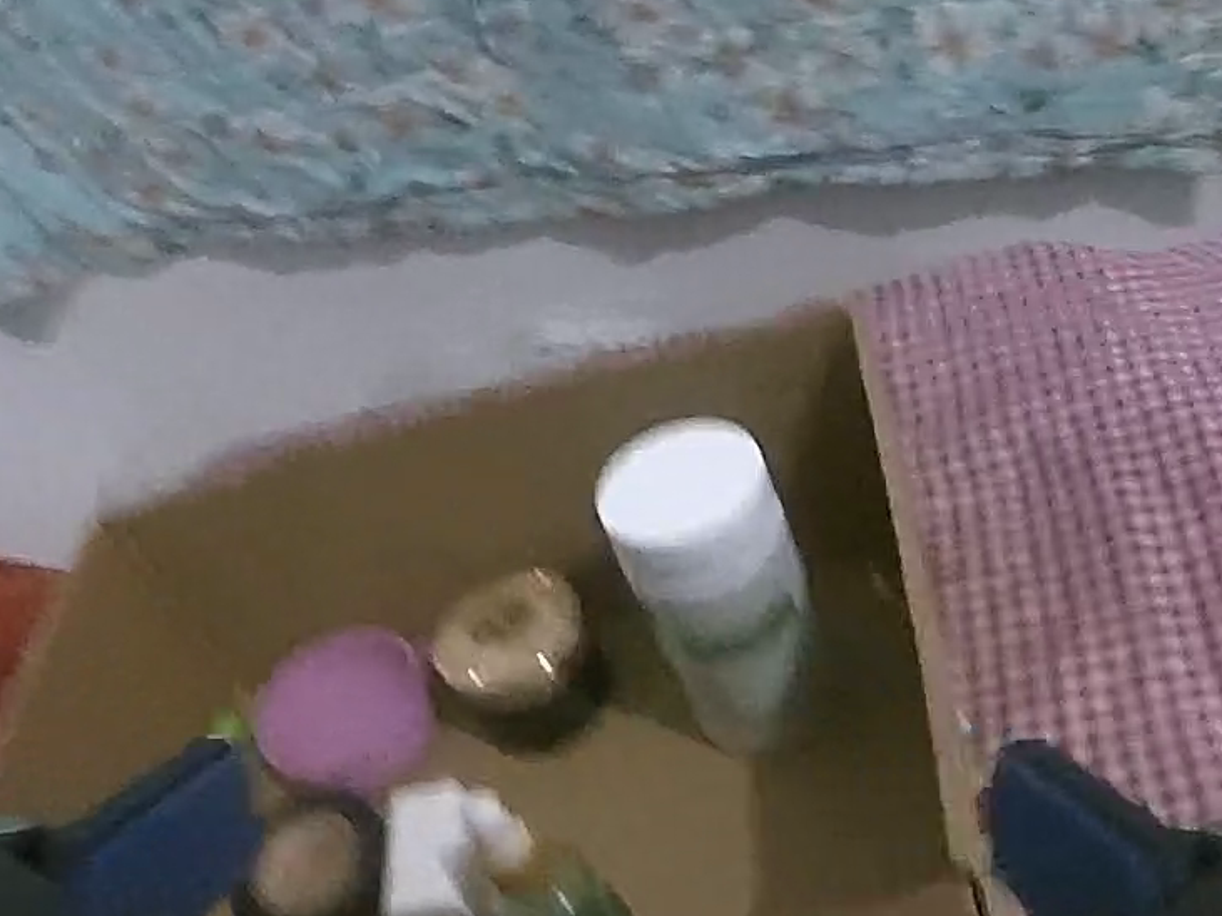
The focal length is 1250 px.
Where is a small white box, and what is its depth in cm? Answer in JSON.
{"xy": [442, 848], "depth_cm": 35.9}
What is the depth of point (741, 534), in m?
0.339
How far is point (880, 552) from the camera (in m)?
0.445
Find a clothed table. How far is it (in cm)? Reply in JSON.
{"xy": [1169, 522], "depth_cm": 40.9}
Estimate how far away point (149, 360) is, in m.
1.205
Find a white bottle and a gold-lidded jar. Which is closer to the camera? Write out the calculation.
White bottle: pixel (709, 589), depth ≈ 34.5 cm
Gold-lidded jar: pixel (509, 639), depth ≈ 42.4 cm
Depths: 34.5 < 42.4
Answer: white bottle
